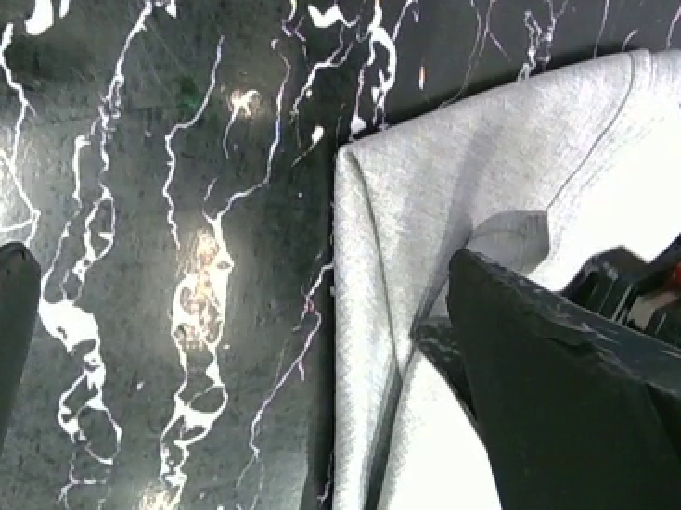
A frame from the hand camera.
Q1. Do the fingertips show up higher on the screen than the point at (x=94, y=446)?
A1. Yes.

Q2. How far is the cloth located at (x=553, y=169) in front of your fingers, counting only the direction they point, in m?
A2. For the fingertips to be even with the cloth located at (x=553, y=169), the arm must advance 0.16 metres.

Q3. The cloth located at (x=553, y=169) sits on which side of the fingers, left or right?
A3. In this image, the cloth located at (x=553, y=169) sits on the gripper's right.

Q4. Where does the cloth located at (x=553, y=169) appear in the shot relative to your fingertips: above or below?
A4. In the shot, the cloth located at (x=553, y=169) is above the fingertips.

